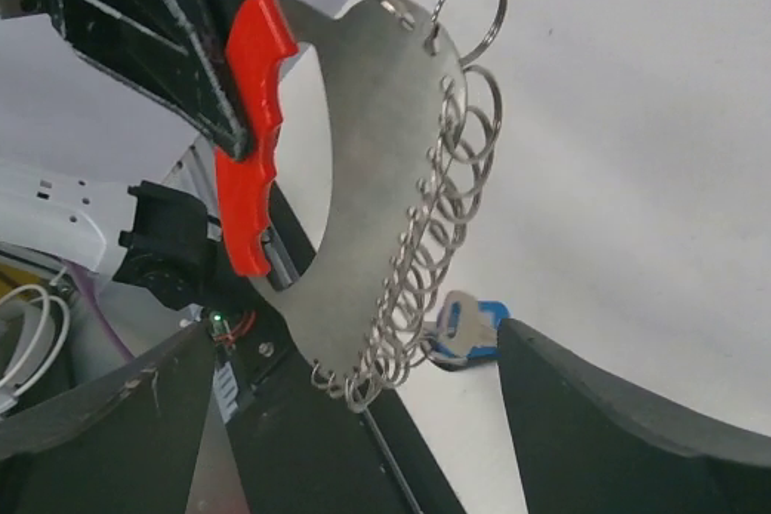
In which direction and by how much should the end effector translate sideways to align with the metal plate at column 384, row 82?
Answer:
0.7 cm right
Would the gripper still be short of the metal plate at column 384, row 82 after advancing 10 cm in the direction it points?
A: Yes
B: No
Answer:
B
